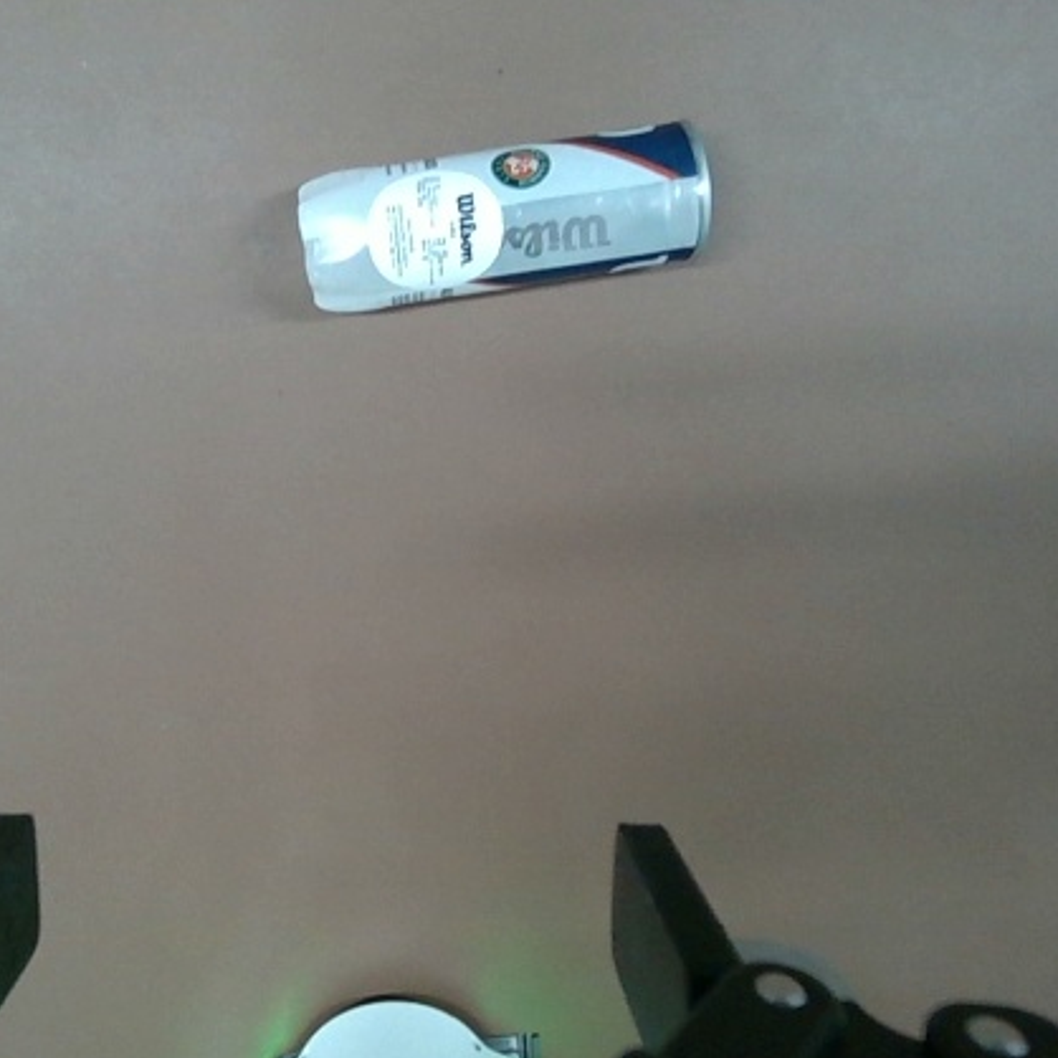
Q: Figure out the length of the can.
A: 21.1 cm.
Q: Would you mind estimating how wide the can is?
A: 7.1 cm.
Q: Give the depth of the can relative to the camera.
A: 50.2 cm.
